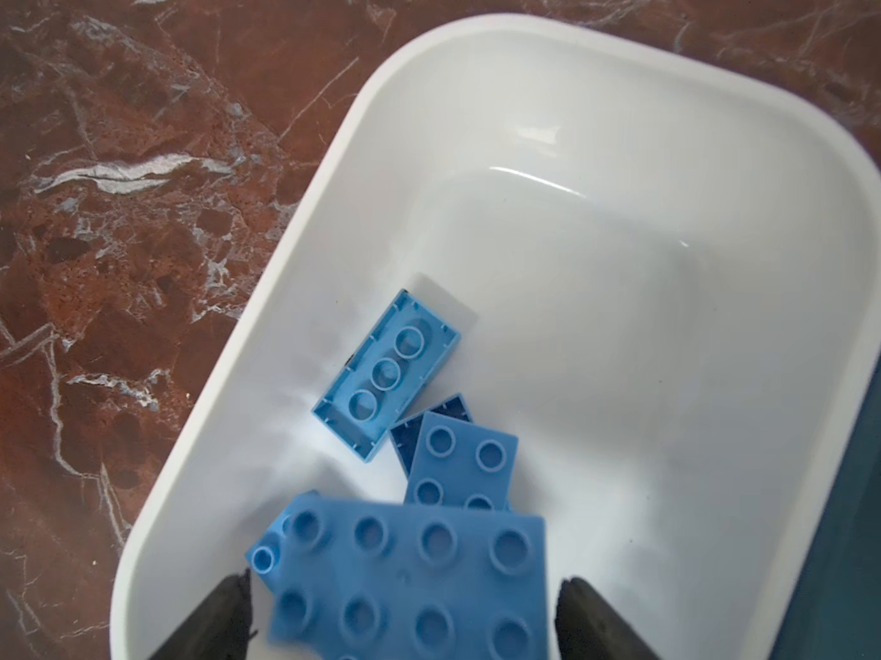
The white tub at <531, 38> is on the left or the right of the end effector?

right

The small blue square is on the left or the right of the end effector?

right

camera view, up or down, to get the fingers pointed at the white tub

up

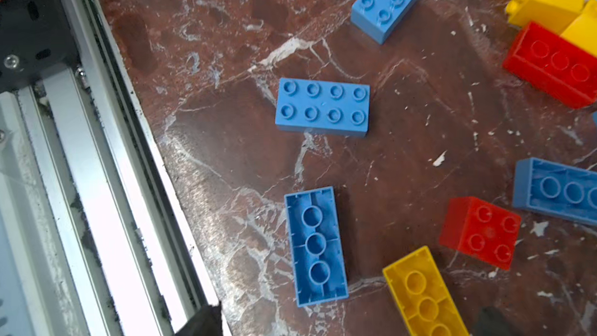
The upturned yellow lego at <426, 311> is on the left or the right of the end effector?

right

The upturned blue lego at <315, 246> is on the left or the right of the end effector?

left

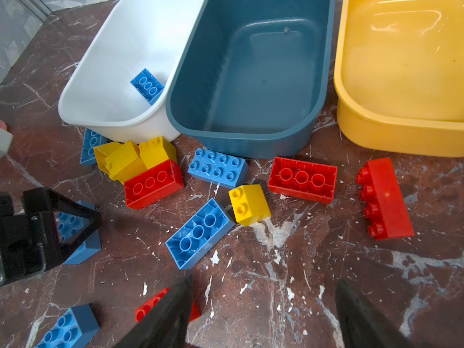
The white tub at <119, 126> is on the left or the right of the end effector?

left

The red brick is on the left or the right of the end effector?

left

